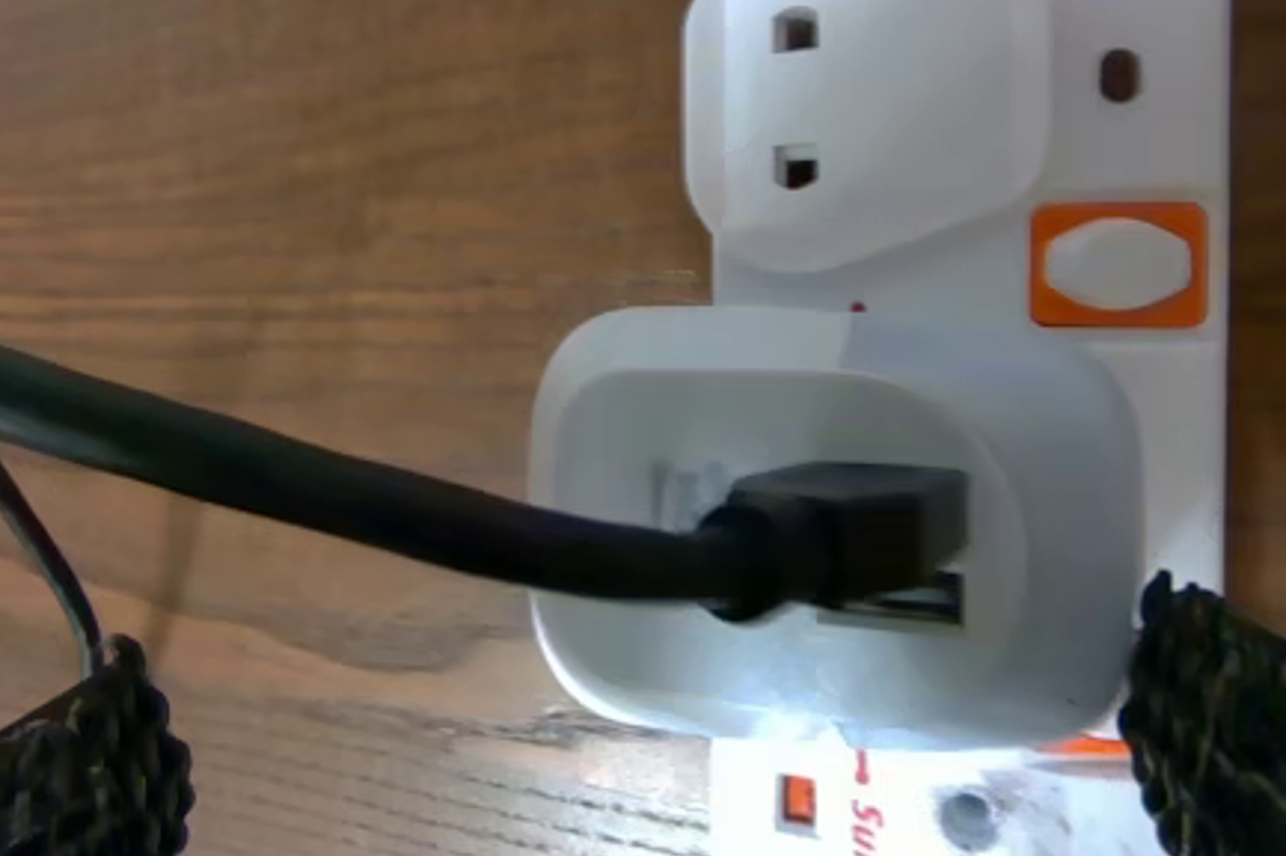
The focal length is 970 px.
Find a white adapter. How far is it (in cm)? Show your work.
Position in the image: (960, 34)
Opposite edges: (614, 312), (1223, 319)
Apparent span = sqrt((1223 - 614)^2 + (319 - 312)^2) = 609 px
Real span ≈ 7.7 cm
Distance from the camera = focal length * real span / apparent span = 970 * 7.7 / 609 = 12.3 cm
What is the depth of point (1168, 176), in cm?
12.0
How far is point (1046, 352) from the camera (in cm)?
9.9
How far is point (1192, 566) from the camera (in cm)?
12.2
